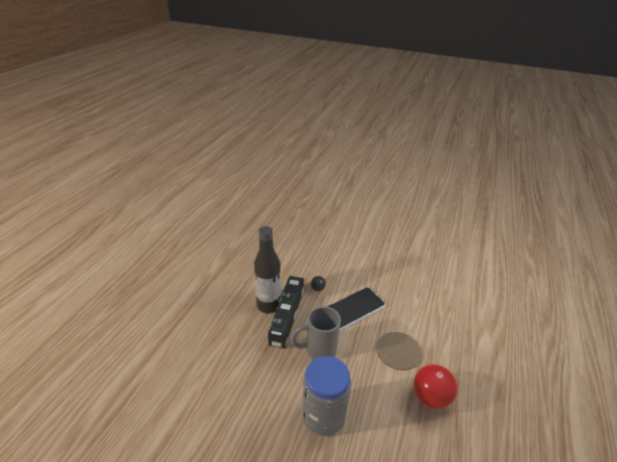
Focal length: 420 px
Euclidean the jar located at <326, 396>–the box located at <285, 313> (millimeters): 279
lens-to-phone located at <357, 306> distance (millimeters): 1022
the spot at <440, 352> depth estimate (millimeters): 932
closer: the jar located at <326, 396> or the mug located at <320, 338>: jar
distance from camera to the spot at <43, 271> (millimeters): 1098
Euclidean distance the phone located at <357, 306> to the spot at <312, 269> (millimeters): 176
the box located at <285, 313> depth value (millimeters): 948
